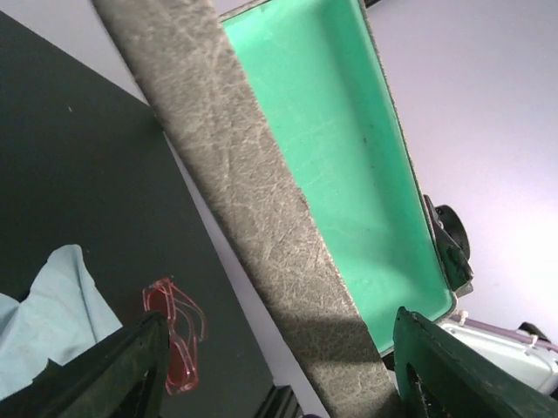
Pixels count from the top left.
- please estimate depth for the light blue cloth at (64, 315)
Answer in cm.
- 34.2 cm.
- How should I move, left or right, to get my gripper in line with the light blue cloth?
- Left.
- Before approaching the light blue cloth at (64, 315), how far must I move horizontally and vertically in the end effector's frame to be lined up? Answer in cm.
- Left 22.0 cm and down 17.1 cm.
